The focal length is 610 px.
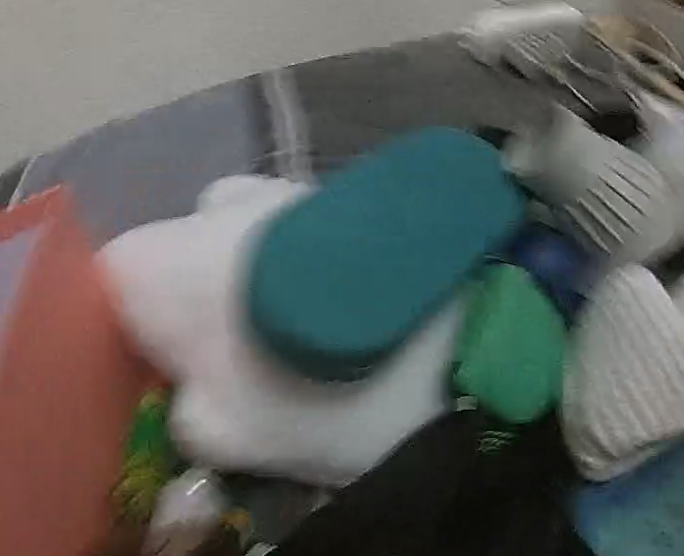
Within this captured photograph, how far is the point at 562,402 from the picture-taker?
24.8cm

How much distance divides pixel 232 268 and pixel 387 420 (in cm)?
9.6

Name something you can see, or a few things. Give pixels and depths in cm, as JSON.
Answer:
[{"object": "pink box", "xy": [22, 394], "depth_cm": 21.0}]

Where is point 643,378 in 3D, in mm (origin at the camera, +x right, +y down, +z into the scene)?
(124, 37, 227)

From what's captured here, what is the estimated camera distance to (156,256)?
288 millimetres

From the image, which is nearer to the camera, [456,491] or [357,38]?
[456,491]

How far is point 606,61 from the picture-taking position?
550 mm

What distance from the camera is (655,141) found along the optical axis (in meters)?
0.281

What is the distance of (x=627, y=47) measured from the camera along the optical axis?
640mm

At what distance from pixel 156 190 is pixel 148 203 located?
0.021 metres

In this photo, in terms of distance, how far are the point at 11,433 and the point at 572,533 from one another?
226 millimetres

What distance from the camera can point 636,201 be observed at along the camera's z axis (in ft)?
0.827

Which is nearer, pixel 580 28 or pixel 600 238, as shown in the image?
pixel 600 238

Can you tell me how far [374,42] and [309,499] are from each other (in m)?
0.590

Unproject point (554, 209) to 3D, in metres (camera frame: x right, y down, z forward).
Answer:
(0.097, -0.035, 0.270)

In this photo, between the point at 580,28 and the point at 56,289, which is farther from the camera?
the point at 580,28

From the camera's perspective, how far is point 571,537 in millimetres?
218

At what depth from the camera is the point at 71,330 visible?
25.7cm
